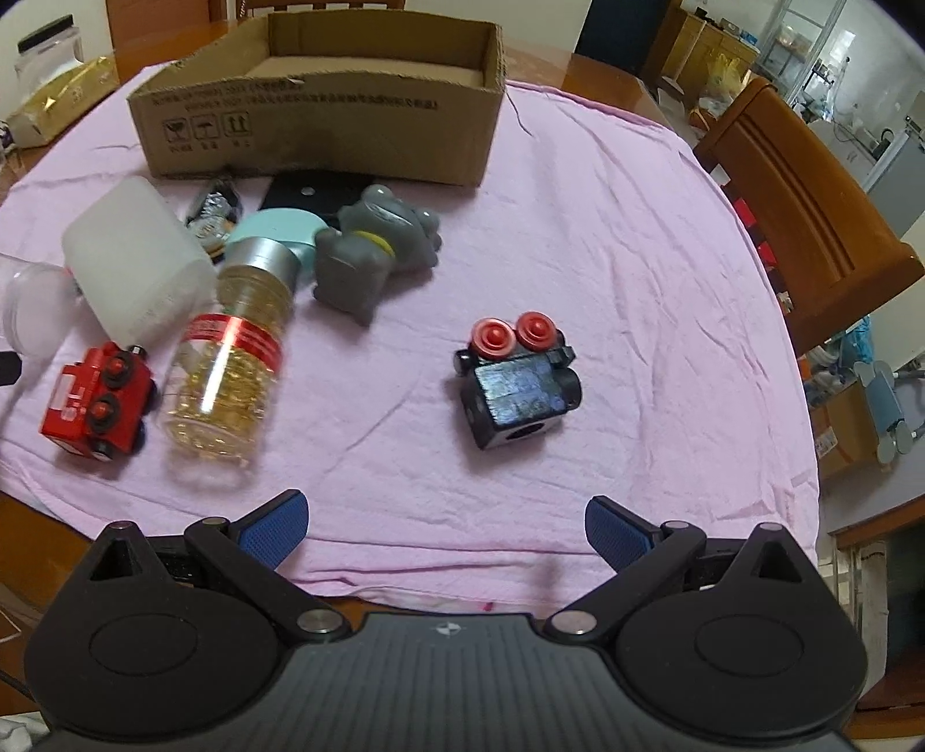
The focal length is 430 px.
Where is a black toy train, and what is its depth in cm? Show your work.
Pixel: (521, 385)
Edges: (460, 390), (575, 356)
Size in pixels = √((575 - 460)² + (390 - 356)²) = 120 px
Real size ≈ 5.3 cm
Distance = focal length · real size / size in pixels = 430 · 5.3 / 120 = 19.0 cm
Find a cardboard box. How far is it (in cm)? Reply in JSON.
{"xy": [324, 122], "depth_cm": 21.4}
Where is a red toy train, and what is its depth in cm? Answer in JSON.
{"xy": [99, 402], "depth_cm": 13.6}
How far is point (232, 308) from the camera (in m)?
0.160
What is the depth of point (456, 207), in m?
0.257
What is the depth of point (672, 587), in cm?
7.0
